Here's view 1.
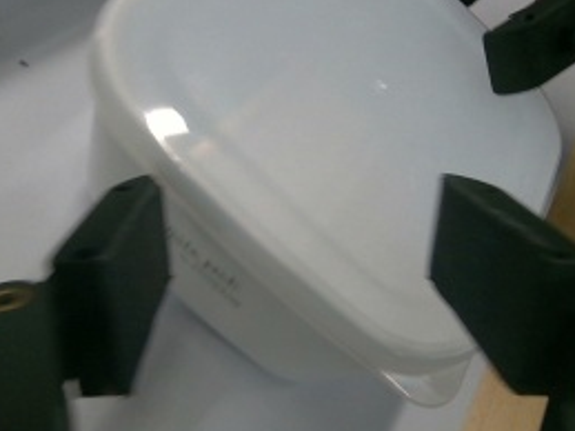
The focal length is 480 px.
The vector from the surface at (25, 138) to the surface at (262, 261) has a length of ten centimetres.
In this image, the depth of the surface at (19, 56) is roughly sixteen centimetres.
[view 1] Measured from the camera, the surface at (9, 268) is thirteen centimetres away.
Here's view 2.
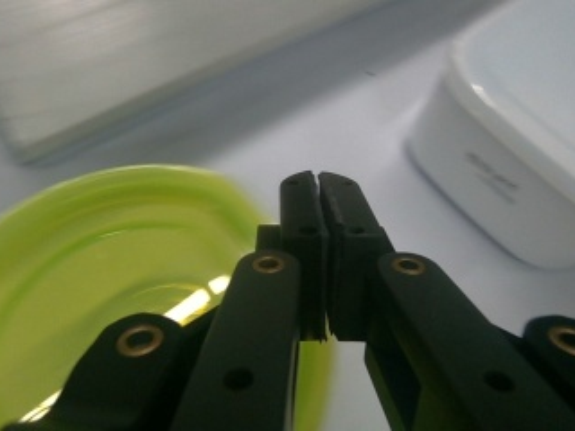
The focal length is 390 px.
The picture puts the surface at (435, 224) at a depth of twenty centimetres.
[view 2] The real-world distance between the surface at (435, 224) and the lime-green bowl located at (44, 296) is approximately eighteen centimetres.
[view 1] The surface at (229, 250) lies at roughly nine centimetres from the camera.
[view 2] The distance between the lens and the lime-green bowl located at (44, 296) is fifteen centimetres.
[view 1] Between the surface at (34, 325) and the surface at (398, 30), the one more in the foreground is the surface at (34, 325).
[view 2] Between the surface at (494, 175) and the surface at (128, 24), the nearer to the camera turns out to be the surface at (494, 175).
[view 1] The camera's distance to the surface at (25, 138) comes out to fifteen centimetres.
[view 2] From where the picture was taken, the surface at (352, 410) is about fifteen centimetres away.
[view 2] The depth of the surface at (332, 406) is fifteen centimetres.
